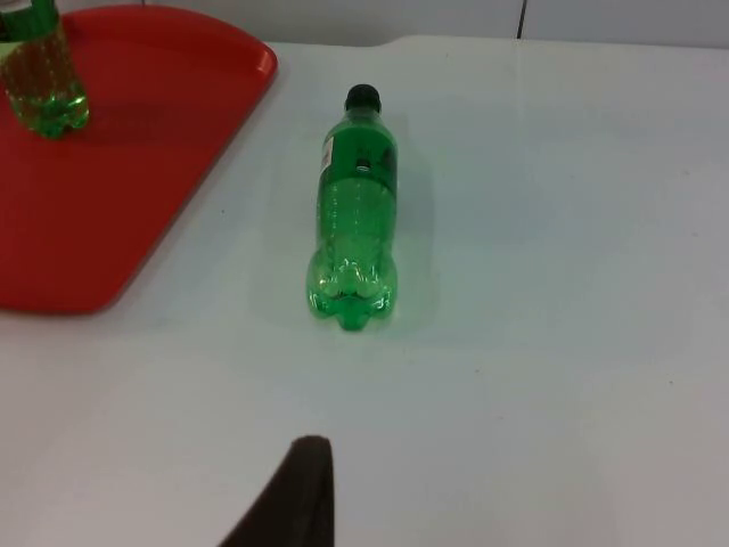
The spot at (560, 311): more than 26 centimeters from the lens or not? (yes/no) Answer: yes
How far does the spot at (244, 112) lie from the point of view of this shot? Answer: 64.1 centimeters
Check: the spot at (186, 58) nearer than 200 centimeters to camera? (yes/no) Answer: yes
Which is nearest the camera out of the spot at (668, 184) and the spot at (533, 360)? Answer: the spot at (533, 360)
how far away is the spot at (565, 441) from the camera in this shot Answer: 42.7 centimeters
